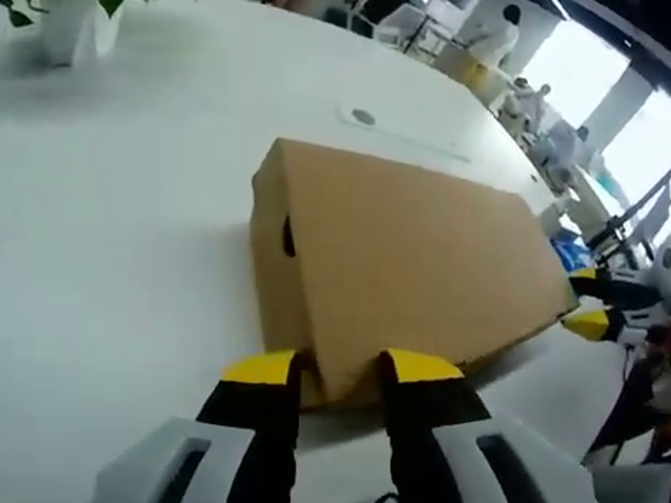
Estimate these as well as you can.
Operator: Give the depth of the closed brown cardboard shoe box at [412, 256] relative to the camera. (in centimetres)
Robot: 16.2
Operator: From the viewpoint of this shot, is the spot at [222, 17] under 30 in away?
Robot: Yes.
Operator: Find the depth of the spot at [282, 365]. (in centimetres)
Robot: 10.4
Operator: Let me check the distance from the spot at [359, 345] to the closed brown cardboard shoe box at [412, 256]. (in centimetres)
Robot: 6.2
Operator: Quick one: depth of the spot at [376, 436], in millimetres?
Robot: 191
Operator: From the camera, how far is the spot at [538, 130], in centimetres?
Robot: 312.6
